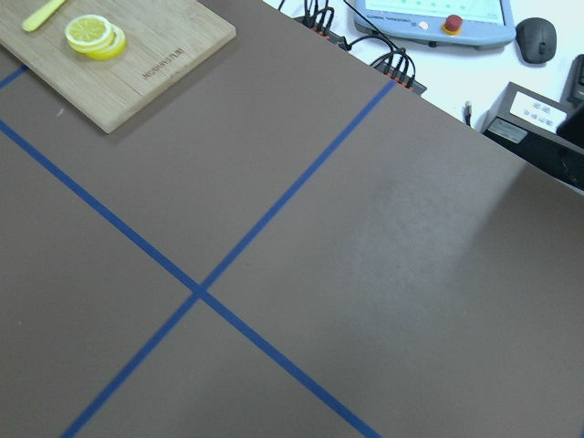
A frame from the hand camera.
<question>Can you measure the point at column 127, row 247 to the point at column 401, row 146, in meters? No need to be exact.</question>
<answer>It's about 0.36 m.</answer>
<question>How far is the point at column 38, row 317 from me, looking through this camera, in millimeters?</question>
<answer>Around 435 mm.</answer>
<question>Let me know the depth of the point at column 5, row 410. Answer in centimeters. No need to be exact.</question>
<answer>Around 40 cm.</answer>
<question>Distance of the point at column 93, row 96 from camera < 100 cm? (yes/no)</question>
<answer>Yes</answer>
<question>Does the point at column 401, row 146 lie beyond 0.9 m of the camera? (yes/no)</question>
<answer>No</answer>
